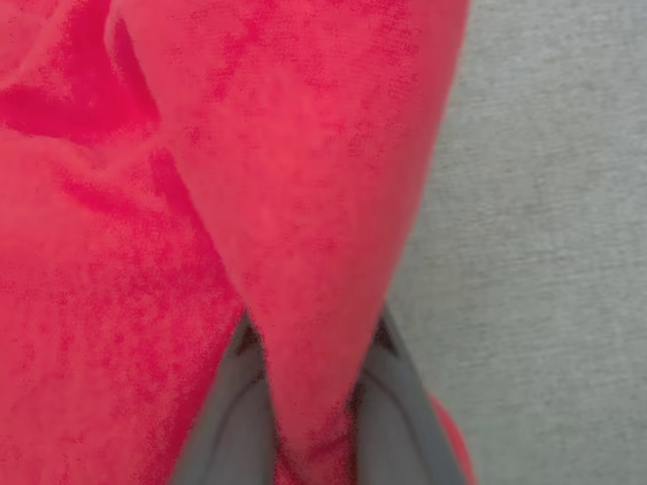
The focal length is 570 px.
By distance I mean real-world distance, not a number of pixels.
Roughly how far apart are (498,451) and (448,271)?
0.06 m

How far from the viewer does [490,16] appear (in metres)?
0.20

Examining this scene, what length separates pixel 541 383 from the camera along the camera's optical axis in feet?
0.57

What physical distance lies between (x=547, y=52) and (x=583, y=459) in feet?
0.44

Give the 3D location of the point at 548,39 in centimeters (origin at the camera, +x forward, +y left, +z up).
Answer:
(19.7, -7.8, 7.1)

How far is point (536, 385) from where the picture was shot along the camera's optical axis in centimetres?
17.5

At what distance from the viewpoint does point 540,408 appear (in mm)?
173

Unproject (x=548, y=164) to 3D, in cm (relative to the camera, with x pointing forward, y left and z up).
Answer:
(18.9, -7.5, 2.6)

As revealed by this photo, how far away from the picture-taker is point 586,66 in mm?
196

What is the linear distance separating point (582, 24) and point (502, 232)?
8.2 cm

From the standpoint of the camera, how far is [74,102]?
13.4 cm

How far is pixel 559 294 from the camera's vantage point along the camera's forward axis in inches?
7.11

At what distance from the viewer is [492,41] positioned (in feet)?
0.64

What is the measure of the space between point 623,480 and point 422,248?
9.1 cm

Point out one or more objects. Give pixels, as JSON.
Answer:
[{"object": "garment", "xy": [36, 287]}]
